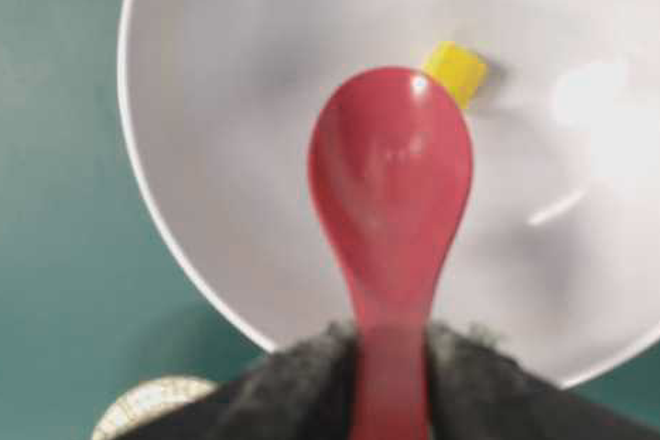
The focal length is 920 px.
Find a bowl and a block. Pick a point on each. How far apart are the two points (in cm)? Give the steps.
Bowl: pixel (636, 163), depth ~ 23.1 cm
Block: pixel (455, 70), depth ~ 22.8 cm
Difference across the image ~ 5.1 cm
Depth difference = 23.1 - 22.8 = 0.3 cm
Distance = sqrt(difference across the image**2 + depth difference**2) = sqrt(5.1**2 + 0.3**2) = 5.1 cm
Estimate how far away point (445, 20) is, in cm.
24.0
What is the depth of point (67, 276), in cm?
28.8
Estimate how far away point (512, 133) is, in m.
0.243
